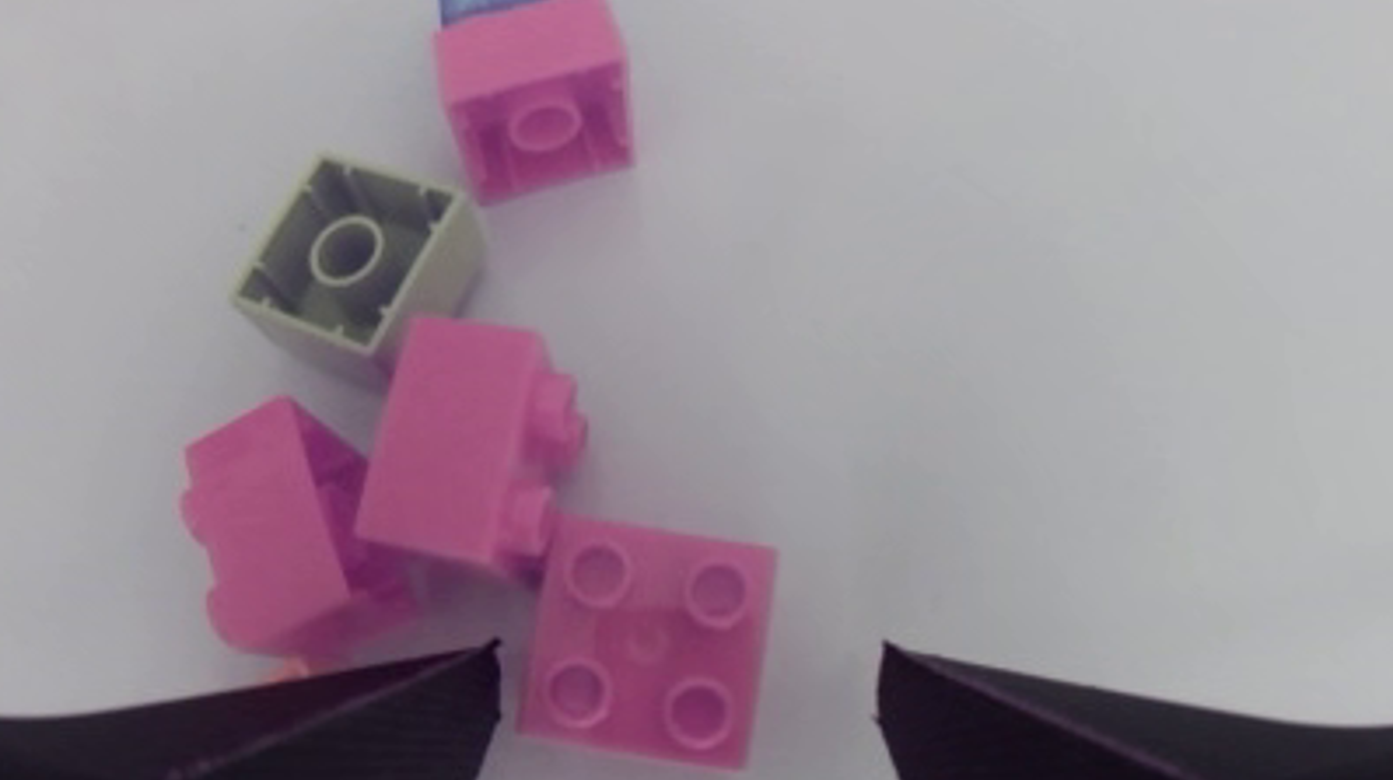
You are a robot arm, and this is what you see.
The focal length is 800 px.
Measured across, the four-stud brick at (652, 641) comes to 3.1 cm.
